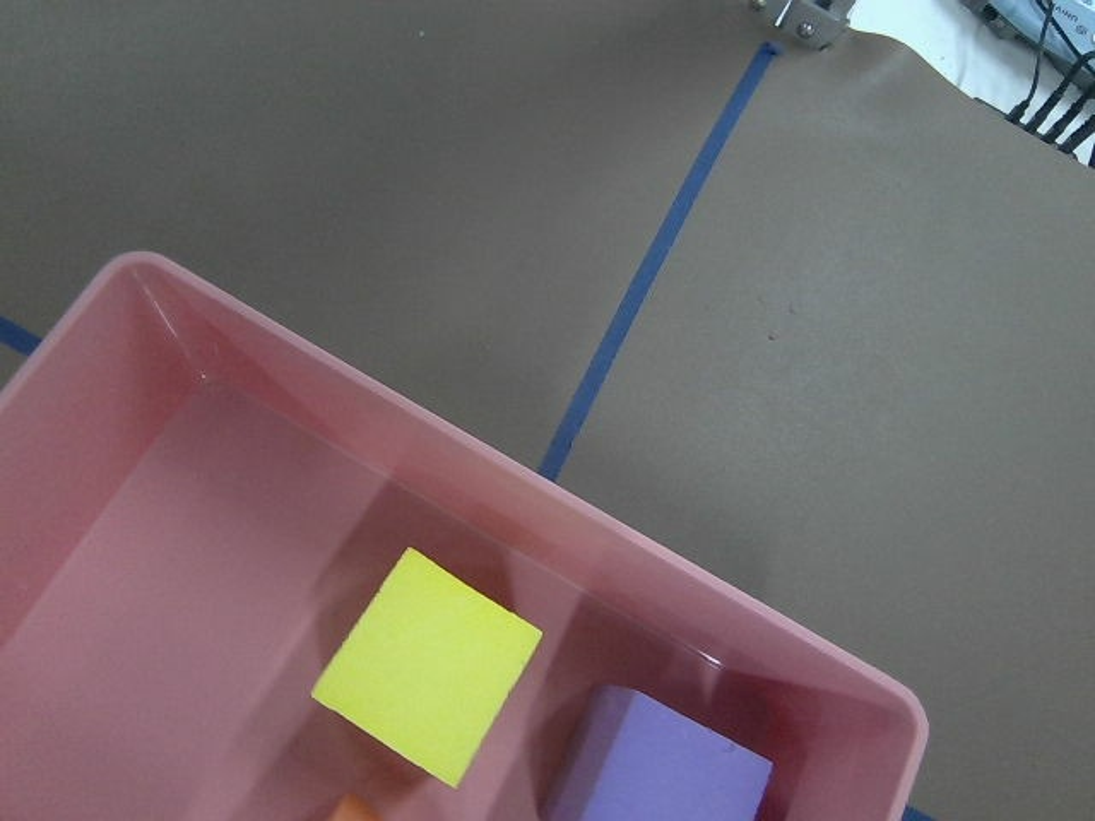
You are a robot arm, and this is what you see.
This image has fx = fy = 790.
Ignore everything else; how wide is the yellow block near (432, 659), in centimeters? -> Approx. 6.0 centimeters
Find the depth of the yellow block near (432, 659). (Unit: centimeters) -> Approx. 28.9 centimeters
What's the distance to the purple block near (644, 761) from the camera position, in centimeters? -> Approx. 29.4 centimeters
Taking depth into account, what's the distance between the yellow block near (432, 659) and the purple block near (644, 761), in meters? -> Approx. 0.087 meters
